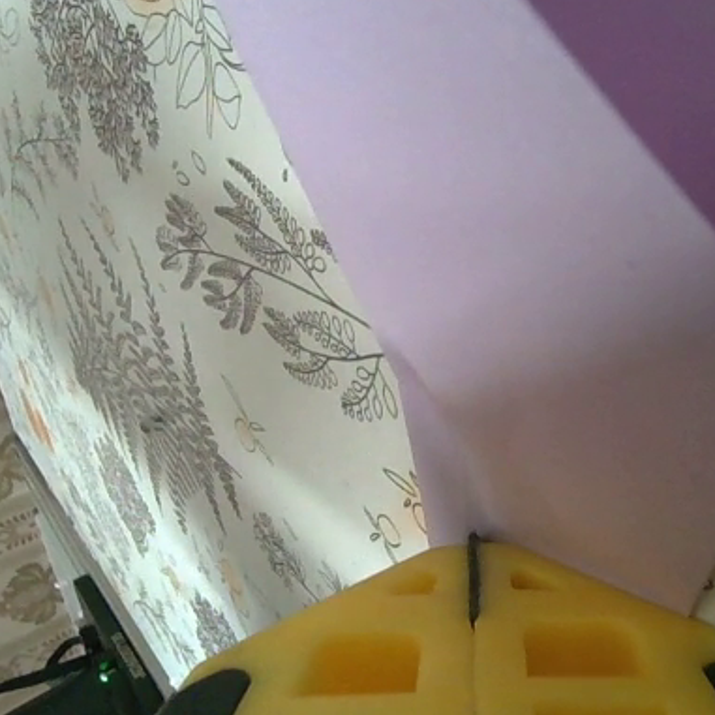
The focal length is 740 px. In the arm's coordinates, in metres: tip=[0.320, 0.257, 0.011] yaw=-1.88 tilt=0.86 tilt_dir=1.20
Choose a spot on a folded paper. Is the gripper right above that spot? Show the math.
Folded paper: pixel (612, 323)
Spot straight below the gripper: (493, 569)
Error right in the image ~ 0.020 m
Error up in the image ~ 0.043 m
Image right, in the arm's axes = (cos(yaw), sin(yaw)) = (cos(-1.88), sin(-1.88)) = (-0.304, -0.953)
Image up, in the arm's axes = (-sin(yaw), cos(yaw)) = (0.953, -0.304)
Move = error right * image right + error up * image up = 0.020 * (-0.304, -0.953) + 0.043 * (0.953, -0.304) = (0.035, -0.032) m
Goal = tip + move = (0.320, 0.257) + (0.035, -0.032) = (0.355, 0.225) m
Distance to move = sqrt(0.035**2 + (-0.032)**2) = 0.047 m
Lined up (within 0.02 m)? 0.047 >= 0.02, so no
